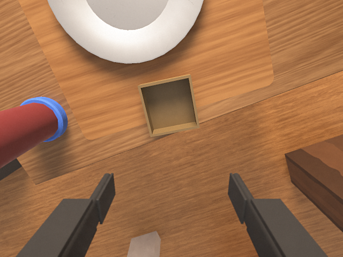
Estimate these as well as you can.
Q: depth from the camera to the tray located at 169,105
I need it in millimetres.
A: Close to 384 millimetres.
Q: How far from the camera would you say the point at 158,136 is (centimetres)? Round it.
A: That's 41 centimetres.
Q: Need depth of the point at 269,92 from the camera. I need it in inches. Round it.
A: I'd estimate 15 inches.
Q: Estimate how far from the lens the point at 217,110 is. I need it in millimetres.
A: Approximately 389 millimetres.
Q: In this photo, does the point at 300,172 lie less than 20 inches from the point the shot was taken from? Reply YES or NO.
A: NO
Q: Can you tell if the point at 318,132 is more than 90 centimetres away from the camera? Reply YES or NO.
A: YES
